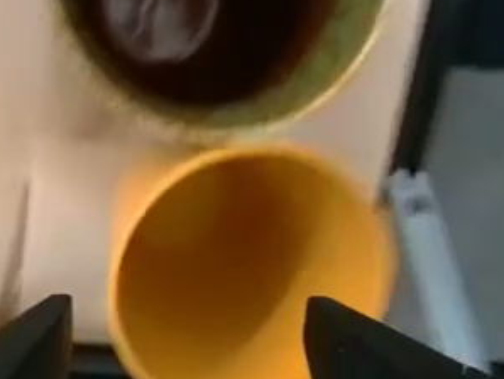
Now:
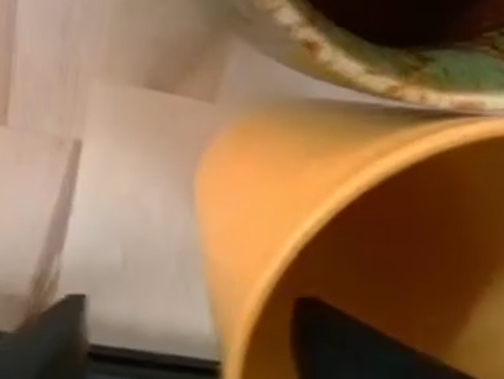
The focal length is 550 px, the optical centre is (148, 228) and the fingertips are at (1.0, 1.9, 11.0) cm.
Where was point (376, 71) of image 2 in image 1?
[173, 122]
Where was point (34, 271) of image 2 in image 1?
[0, 290]
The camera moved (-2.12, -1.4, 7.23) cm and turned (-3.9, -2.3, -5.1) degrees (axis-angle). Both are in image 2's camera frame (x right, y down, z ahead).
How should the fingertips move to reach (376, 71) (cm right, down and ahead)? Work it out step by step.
Same point in image 1: (173, 122)
Lens distortion: small
With the camera's turn undone = (173, 122) rotated by (3.9, 2.3, 5.1) degrees = (207, 86)
Shift in x = 207 - 376 = -169 px
Pixels from centre = 207 - 148 = 59 px
Depth = (focal length * move right - pixels from centre * move ahead) / shift = (550 * (-2.12) - 59 * 7.23) / (-169) = (-1166 - 426.57) / (-169) = -1592.57 / (-169) = 9.4 cm
Right of the camera = (x - centre x) * depth / focal length = (376 - 148) * 9.4 / 550 = 3.9 cm
Down from the camera = (y - centre y) * depth / focal length = (71 - 228) * 9.4 / 550 = -2.7 cm
Offset = (right, down, depth) - fingertips = (3.9, -2.7, 9.4) - (1.0, 1.9, 11.0) = (2.9, -4.6, -1.6) cm
Between the fingers? no
